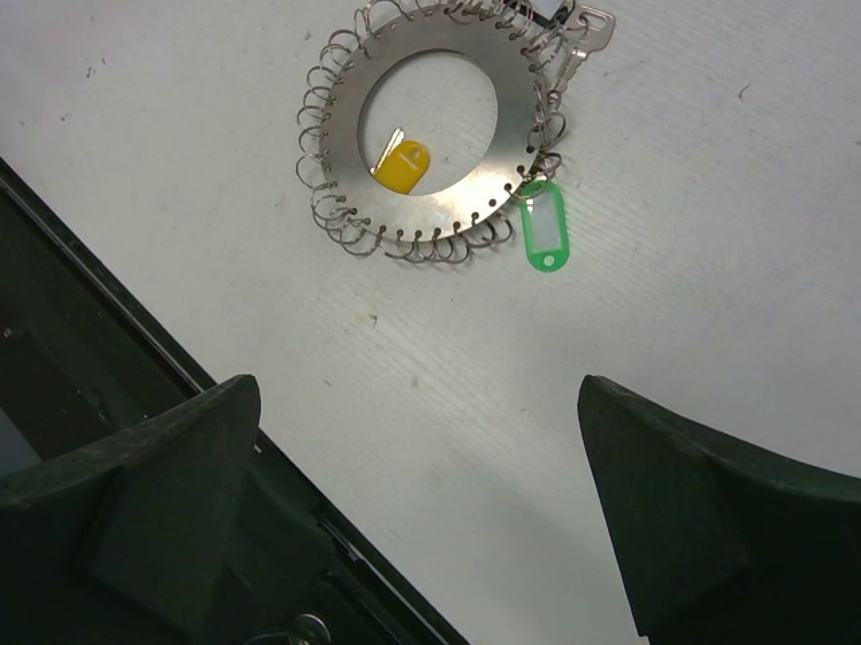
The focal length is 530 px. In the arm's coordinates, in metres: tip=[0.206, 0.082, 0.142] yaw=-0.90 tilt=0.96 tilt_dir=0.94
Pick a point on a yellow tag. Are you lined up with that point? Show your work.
Yellow tag: pixel (405, 167)
Going straight down, the gripper lands at: (515, 366)
Gap right in the image ≈ -0.064 m
Gap up in the image ≈ 0.114 m
Image right, in the arm's axes = (cos(yaw), sin(yaw)) = (cos(-0.90), sin(-0.90)) = (0.622, -0.783)
Image up, in the arm's axes = (-sin(yaw), cos(yaw)) = (0.783, 0.622)
Move = gap right × image right + gap up × image up = -0.064 × (0.622, -0.783) + 0.114 × (0.783, 0.622) = (0.049, 0.121) m
Target = tip + move = (0.206, 0.082) + (0.049, 0.121) = (0.255, 0.203) m
Distance to move = √(0.049² + 0.121²) = 0.131 m
Lined up (within 0.02 m)? 0.131 ≥ 0.02, so no
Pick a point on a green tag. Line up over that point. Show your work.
Green tag: pixel (542, 207)
Going straight down, the gripper lands at: (515, 366)
Gap right in the image ≈ 0.015 m
Gap up in the image ≈ 0.085 m
Image right, in the arm's axes = (cos(yaw), sin(yaw)) = (cos(-0.90), sin(-0.90)) = (0.622, -0.783)
Image up, in the arm's axes = (-sin(yaw), cos(yaw)) = (0.783, 0.622)
Move = gap right × image right + gap up × image up = 0.015 × (0.622, -0.783) + 0.085 × (0.783, 0.622) = (0.076, 0.041) m
Target = tip + move = (0.206, 0.082) + (0.076, 0.041) = (0.282, 0.123) m
Distance to move = √(0.076² + 0.041²) = 0.086 m
Already lined up (within 0.02 m)? 0.086 ≥ 0.02, so no
